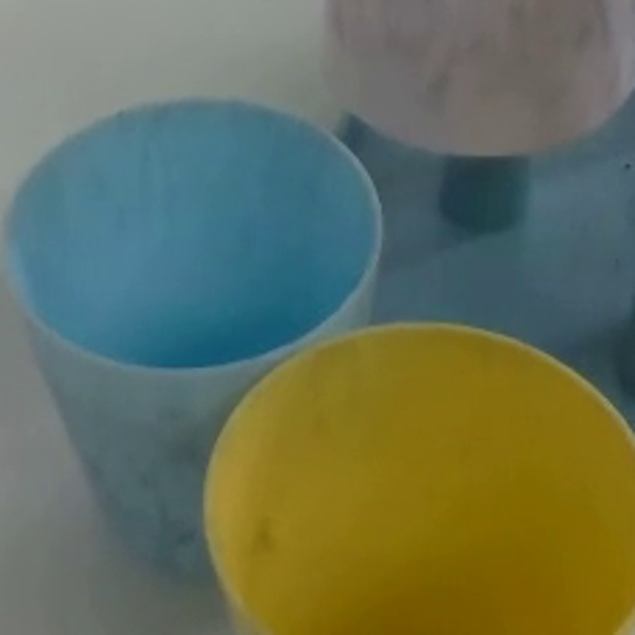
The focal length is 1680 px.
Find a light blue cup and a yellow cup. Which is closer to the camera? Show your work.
Light blue cup: pixel (193, 238), depth ≈ 38.8 cm
Yellow cup: pixel (435, 508), depth ≈ 34.4 cm
Comparison: 34.4 < 38.8
Closer: yellow cup
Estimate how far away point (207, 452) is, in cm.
33.1
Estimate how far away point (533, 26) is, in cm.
37.3
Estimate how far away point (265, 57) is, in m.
0.519
